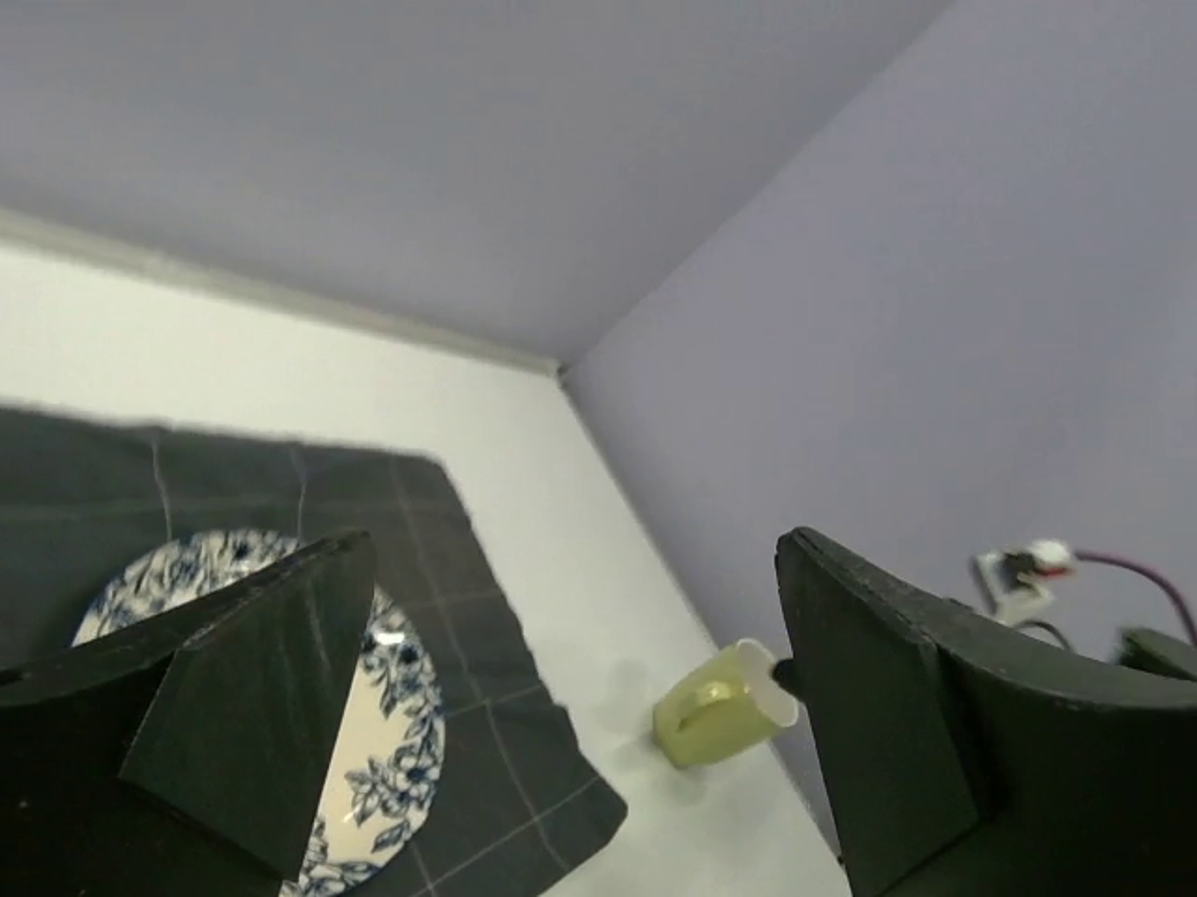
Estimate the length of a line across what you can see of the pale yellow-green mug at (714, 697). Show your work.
Physical span: about 7.5 cm
Opposite edges: (698, 668), (742, 748)
Span in pixels = sqrt((742 - 698)^2 + (748 - 668)^2) = 91 px
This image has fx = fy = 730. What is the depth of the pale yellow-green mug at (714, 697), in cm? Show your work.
Depth = focal length * physical span / span in pixels = 730 * 7.5 / 91 = 60.2 cm
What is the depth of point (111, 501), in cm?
41.1
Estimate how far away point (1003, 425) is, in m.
0.738
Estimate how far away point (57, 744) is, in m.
0.064
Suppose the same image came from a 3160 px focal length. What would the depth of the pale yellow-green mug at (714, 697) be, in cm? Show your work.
Depth = focal length * physical span / span in pixels = 3160 * 7.5 / 91 = 260.4 cm
